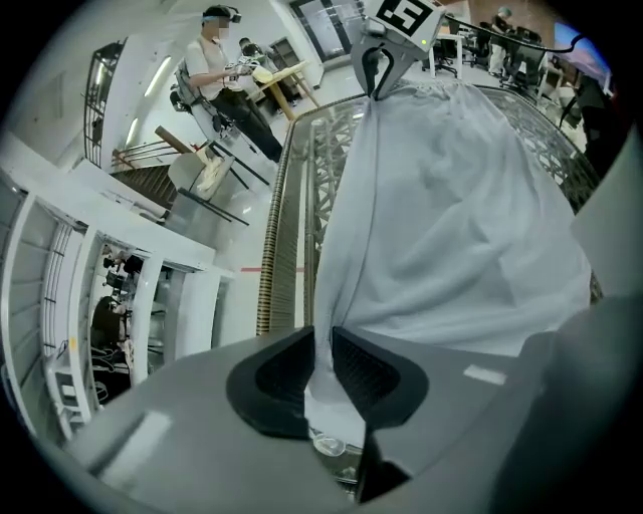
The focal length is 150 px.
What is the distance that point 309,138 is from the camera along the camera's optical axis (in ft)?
0.824

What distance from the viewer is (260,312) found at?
155mm

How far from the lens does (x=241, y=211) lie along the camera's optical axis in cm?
145.2

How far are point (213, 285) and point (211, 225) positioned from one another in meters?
0.913

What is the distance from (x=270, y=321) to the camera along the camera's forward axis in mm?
153

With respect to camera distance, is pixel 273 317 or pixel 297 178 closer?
pixel 273 317

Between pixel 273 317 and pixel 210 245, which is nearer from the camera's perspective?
pixel 273 317

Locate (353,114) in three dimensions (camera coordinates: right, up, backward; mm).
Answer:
(65, 276, -232)

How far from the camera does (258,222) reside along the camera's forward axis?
1.293 metres

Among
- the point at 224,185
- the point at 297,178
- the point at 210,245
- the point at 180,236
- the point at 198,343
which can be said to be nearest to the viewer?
the point at 297,178

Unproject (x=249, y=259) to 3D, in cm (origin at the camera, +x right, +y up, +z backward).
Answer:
(-58.5, -4.8, -118.5)

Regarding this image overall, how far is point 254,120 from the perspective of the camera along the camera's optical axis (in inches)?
38.94

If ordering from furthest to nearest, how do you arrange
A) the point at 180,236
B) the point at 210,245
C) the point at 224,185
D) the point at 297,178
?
the point at 224,185 → the point at 210,245 → the point at 180,236 → the point at 297,178

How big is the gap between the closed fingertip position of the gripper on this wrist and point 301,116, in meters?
0.423

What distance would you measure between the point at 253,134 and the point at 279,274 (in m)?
1.524

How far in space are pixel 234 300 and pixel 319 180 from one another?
48.41 inches

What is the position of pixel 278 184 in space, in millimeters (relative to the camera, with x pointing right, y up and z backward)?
(-64, 108, -217)

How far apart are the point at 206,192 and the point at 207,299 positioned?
0.845 meters

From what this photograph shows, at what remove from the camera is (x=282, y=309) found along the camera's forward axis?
0.166m

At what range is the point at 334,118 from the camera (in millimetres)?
249

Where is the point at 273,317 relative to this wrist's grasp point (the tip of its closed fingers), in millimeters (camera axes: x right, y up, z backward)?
(-59, -18, -46)

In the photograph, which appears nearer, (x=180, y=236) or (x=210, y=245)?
(x=180, y=236)

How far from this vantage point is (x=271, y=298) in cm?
16.1

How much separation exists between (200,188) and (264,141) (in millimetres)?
728

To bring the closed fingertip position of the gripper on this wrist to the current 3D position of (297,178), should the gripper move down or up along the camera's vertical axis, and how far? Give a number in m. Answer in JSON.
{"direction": "up", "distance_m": 0.177}

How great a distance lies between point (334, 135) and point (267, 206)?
1.229m
